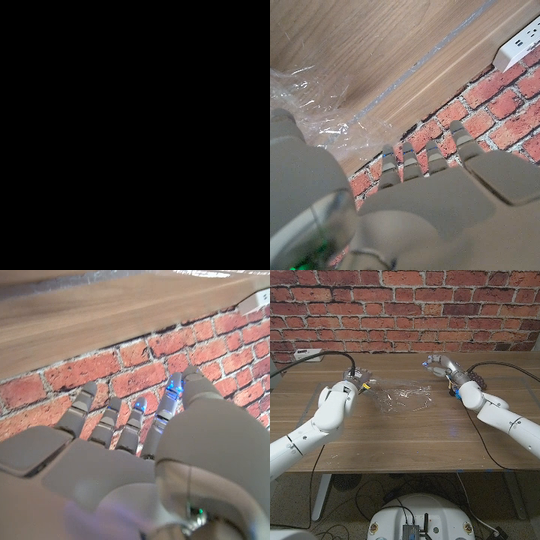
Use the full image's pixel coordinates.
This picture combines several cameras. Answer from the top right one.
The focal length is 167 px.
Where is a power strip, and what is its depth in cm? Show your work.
Pixel: (529, 34)
Edge pixels: (518, 32), (531, 48)
Apparent size = sqrt((531 - 518)^2 + (48 - 32)^2) = 21 px
Physical size ≈ 5.2 cm
Depth = focal length * physical size / apparent size = 167 * 5.2 / 21 = 41.4 cm
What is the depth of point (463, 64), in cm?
41.2
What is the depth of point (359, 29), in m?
0.189
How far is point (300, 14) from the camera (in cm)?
14.7
